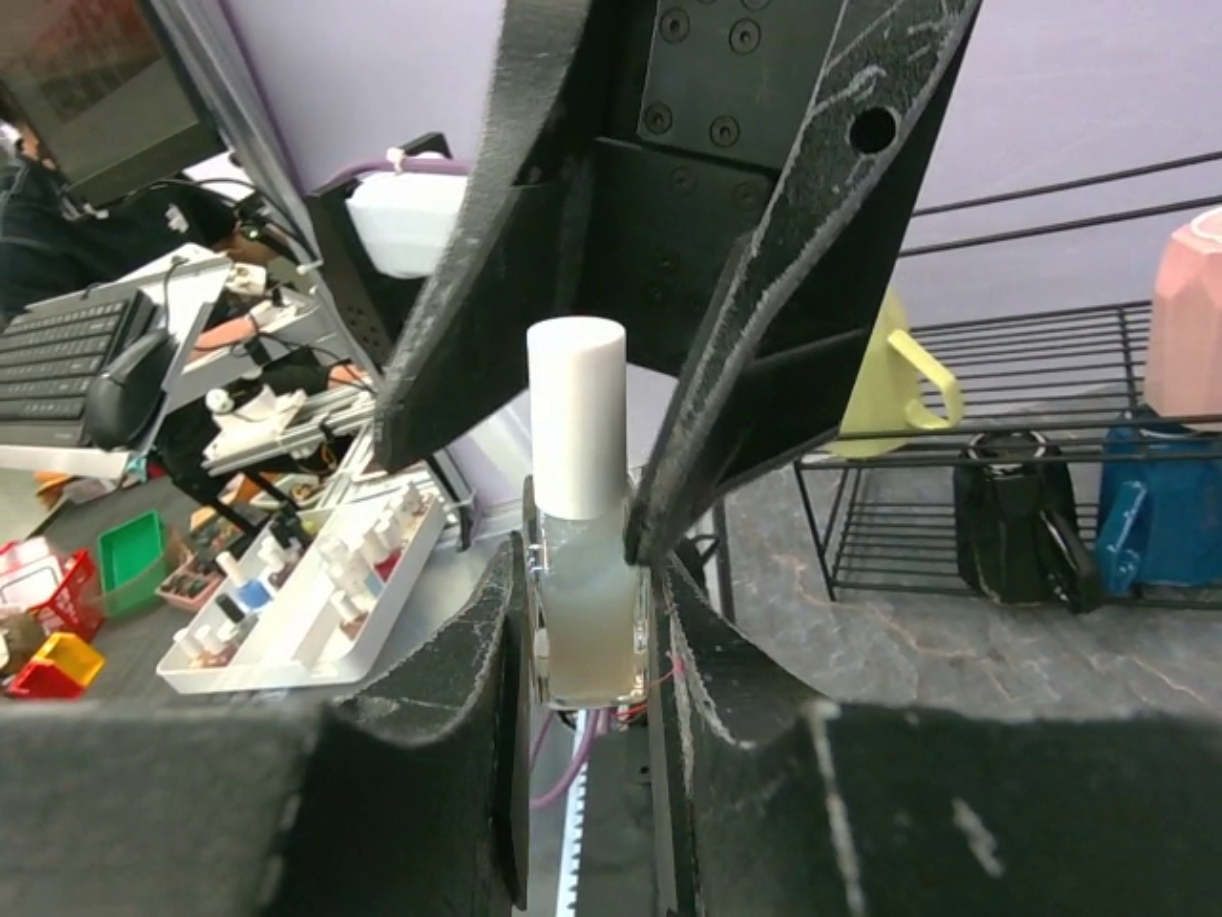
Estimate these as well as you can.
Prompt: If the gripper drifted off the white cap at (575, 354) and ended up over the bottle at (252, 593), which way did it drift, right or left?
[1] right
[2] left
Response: 2

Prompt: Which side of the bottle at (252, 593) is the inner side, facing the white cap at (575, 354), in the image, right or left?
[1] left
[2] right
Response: 2

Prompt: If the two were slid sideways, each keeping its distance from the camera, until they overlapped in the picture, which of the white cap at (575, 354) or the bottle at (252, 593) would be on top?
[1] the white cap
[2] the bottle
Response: 1

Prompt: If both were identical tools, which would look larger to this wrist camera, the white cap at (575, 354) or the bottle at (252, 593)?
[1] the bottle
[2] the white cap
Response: 2

